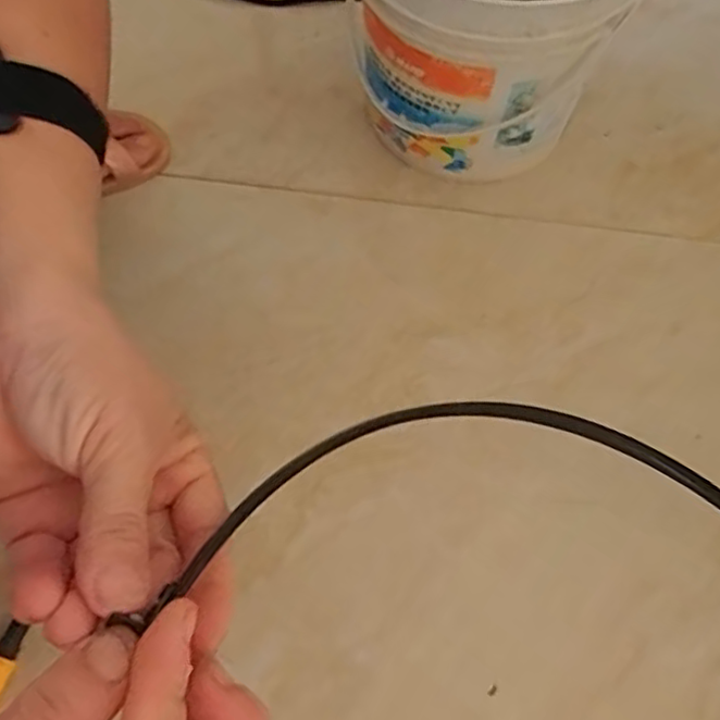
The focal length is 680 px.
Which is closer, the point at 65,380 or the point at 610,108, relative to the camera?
the point at 65,380

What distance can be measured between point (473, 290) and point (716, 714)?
30.9 cm

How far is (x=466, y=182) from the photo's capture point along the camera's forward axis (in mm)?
566

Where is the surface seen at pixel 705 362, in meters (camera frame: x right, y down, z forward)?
(0.254, 0.000, 0.506)

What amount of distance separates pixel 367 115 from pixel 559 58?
212mm

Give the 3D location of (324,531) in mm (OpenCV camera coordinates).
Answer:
(-23, 111, 458)

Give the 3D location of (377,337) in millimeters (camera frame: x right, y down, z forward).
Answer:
(14, -19, 521)

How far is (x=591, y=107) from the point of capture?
0.606 m

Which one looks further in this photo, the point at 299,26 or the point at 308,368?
the point at 299,26

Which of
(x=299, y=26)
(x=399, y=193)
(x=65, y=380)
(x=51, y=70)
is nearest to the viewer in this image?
(x=65, y=380)

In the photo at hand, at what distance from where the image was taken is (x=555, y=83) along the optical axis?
470 mm

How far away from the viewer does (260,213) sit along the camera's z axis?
0.560 m

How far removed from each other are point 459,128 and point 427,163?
6.9cm

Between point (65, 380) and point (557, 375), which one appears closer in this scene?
point (65, 380)

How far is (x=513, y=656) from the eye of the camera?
0.426 meters

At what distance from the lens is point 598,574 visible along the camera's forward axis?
0.445 m

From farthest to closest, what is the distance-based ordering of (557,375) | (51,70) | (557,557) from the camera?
1. (557,375)
2. (557,557)
3. (51,70)

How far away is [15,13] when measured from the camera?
0.235 meters

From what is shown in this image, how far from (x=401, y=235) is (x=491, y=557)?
25.3 cm

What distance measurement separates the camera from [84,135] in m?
0.256

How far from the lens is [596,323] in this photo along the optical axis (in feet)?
1.707

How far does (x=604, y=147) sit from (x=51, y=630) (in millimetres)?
573

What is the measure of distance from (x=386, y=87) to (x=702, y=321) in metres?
0.301
